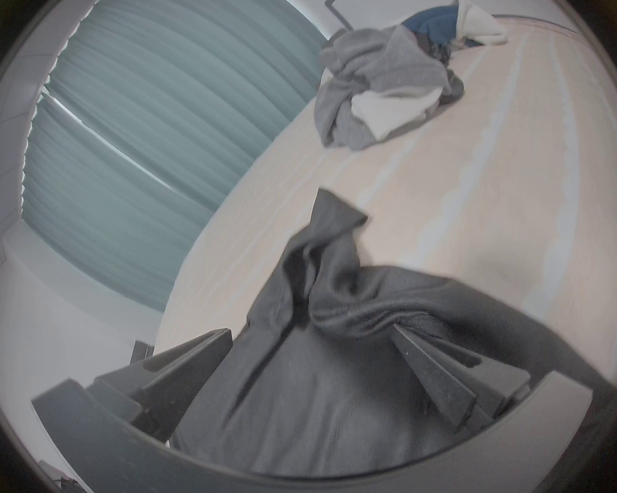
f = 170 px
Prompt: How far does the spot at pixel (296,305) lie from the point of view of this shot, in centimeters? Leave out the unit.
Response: 13.7

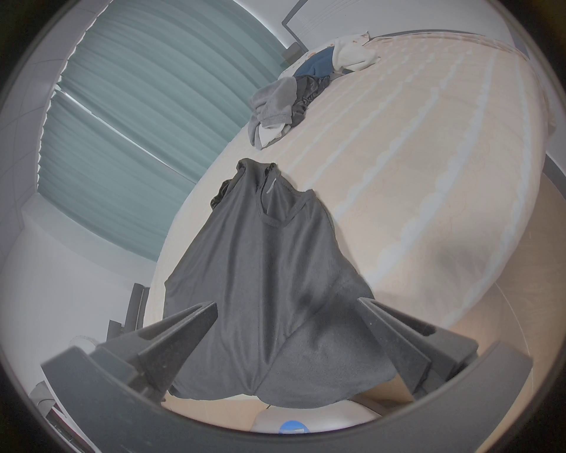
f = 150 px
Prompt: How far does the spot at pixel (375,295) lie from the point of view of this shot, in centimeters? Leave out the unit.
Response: 10.5

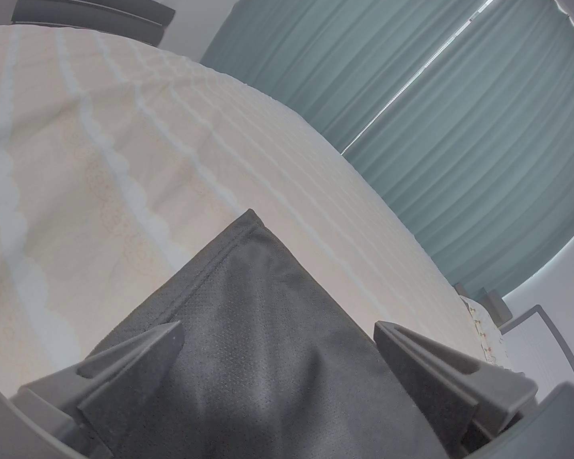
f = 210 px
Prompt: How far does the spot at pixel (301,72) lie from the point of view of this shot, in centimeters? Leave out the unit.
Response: 128.2

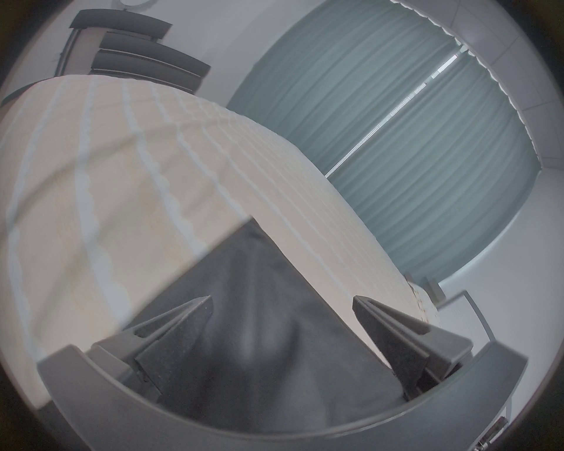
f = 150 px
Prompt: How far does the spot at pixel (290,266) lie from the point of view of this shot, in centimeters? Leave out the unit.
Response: 18.7

